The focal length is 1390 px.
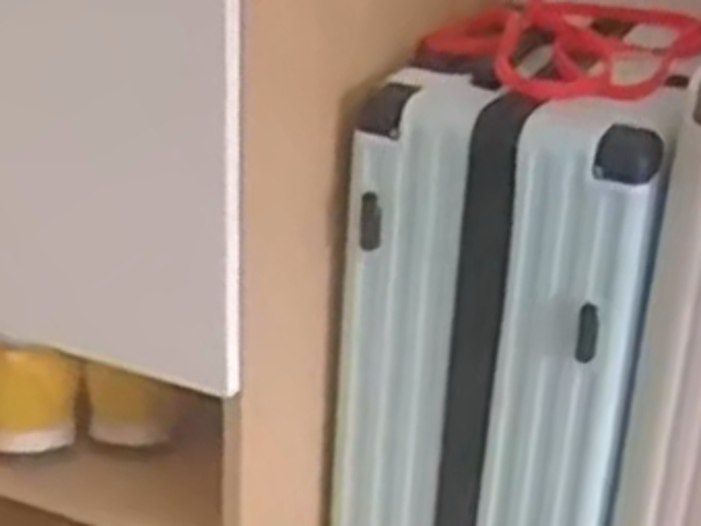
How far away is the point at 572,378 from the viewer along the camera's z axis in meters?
1.122

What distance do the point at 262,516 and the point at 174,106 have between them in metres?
0.466

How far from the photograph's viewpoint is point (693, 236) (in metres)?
1.053

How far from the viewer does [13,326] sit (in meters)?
1.180

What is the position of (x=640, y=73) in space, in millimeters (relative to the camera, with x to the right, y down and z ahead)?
(248, -161, 1203)

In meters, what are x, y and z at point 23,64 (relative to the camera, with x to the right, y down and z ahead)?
(-0.244, -0.146, 1.062)

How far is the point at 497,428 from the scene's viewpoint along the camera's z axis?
1.175 meters

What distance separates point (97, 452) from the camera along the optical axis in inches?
49.92

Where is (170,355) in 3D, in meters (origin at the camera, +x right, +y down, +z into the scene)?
(-0.143, 0.074, 1.108)

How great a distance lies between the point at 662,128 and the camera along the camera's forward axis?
1.065 metres

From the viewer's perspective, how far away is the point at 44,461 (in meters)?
1.253

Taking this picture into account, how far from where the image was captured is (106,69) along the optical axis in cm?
102.7

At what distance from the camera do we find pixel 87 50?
40.55 inches
